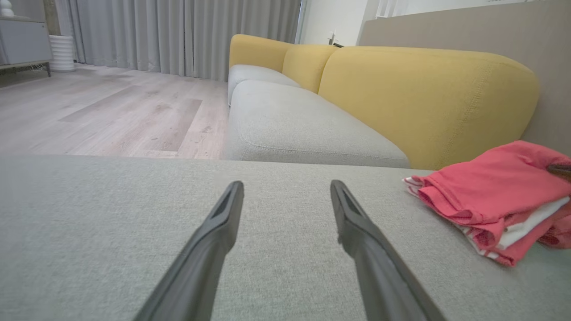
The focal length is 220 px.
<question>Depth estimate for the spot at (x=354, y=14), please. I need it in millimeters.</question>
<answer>1700mm</answer>
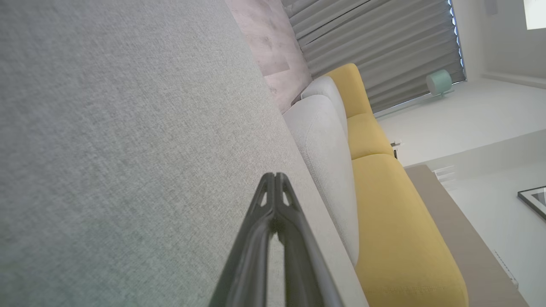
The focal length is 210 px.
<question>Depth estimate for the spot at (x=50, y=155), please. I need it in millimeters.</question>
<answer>88mm</answer>
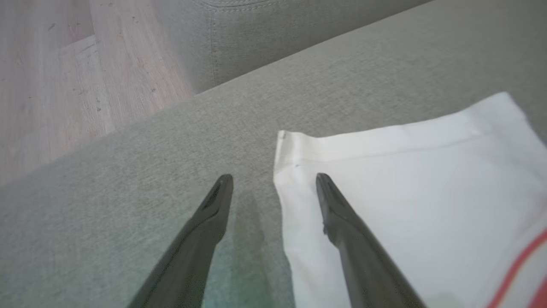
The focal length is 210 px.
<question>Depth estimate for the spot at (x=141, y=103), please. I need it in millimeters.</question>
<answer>588mm</answer>
